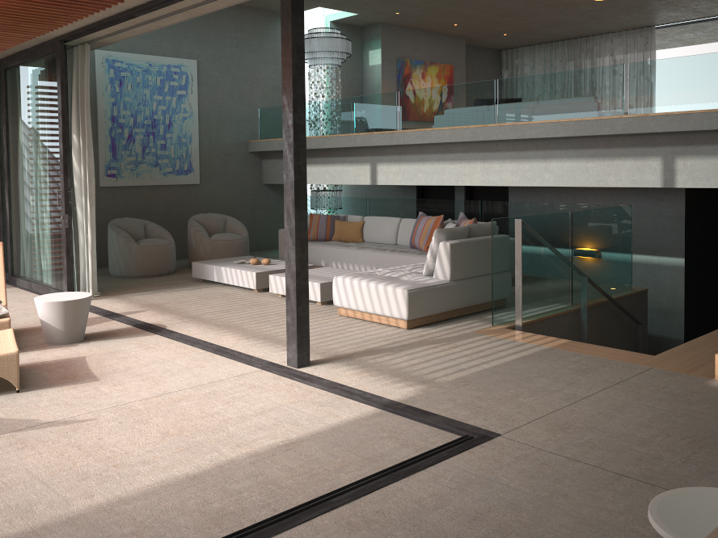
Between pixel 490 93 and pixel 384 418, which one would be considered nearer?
pixel 384 418

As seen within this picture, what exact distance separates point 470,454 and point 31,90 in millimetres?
7141

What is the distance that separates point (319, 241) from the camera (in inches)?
410

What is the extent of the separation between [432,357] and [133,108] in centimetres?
736

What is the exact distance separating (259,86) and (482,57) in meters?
6.65

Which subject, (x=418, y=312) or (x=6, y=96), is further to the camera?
(x=6, y=96)

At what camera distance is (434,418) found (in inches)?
167

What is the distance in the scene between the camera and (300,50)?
5005 millimetres

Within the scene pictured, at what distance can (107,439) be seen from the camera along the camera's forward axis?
401 centimetres

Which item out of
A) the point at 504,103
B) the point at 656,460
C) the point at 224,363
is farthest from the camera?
the point at 504,103

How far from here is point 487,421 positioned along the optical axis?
4187 mm

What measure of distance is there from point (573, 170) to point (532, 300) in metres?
2.09

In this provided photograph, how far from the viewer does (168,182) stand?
1137cm

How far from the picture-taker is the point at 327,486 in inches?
134

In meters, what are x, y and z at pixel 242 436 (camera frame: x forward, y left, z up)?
(4.03, 0.64, -0.92)

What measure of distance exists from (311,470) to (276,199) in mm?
9705

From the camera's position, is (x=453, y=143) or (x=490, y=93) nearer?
(x=490, y=93)

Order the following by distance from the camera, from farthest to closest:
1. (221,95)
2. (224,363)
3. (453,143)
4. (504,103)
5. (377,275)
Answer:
(221,95) → (453,143) → (504,103) → (377,275) → (224,363)

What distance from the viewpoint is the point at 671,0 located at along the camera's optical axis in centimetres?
1221

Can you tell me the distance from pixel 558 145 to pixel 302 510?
6.34m

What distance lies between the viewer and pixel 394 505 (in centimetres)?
319

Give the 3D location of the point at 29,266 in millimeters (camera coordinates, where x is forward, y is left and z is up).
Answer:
(8829, 4098, 35)

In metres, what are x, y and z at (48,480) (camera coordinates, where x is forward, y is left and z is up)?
(3.50, 1.49, -1.01)
